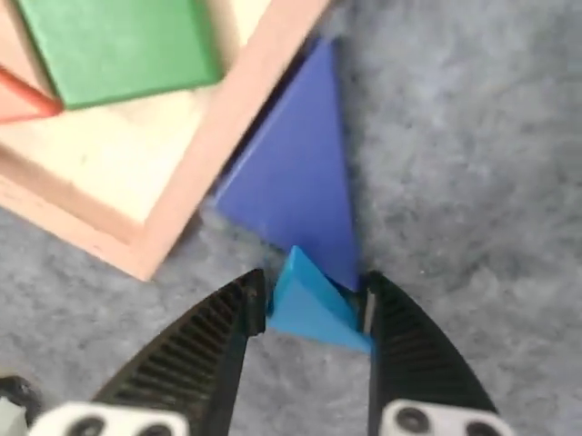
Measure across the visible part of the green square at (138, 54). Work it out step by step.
Actual span ≈ 4.0 cm
Edges: (40, 54), (219, 54)
Span in pixels = 219 - 40 = 179 px
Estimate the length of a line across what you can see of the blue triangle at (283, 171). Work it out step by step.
Actual span ≈ 3.1 cm
Edges: (225, 178), (344, 164)
Span in pixels = √((344 - 225)² + (178 - 164)²) = 120 px
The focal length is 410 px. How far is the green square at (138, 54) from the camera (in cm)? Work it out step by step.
Depth = focal length · actual span / span in pixels = 410 · 4.0 / 179 = 9.2 cm
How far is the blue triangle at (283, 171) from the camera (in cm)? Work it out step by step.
Depth = focal length · actual span / span in pixels = 410 · 3.1 / 120 = 10.6 cm
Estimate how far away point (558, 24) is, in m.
0.09
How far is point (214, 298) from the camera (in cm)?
11.1
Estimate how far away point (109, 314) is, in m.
0.13
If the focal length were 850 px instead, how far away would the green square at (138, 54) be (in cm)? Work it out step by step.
Depth = focal length · actual span / span in pixels = 850 · 4.0 / 179 = 19.0 cm
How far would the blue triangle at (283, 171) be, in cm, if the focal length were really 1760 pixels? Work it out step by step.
Depth = focal length · actual span / span in pixels = 1760 · 3.1 / 120 = 45.5 cm
